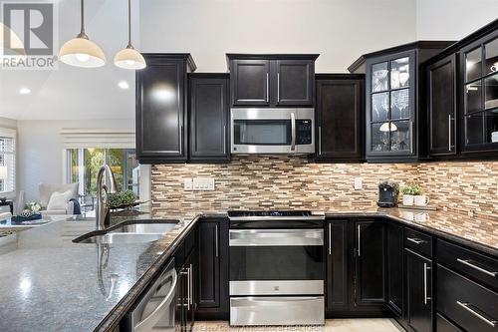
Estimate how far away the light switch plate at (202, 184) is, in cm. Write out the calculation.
Endpoints: (192, 184), (214, 184)
True size ≈ 22.7 cm
Size in pixels = 214 - 192 = 22 px
Focal length ≈ 340 px
Depth = focal length * true size / size in pixels = 340 * 22.7 / 22 = 350.8 cm
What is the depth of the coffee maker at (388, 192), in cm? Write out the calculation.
Endpoints: (388, 180), (388, 207)
True size ≈ 26.1 cm
Size in pixels = 207 - 180 = 27 px
Depth = focal length * true size / size in pixels = 340 * 26.1 / 27 = 328.7 cm
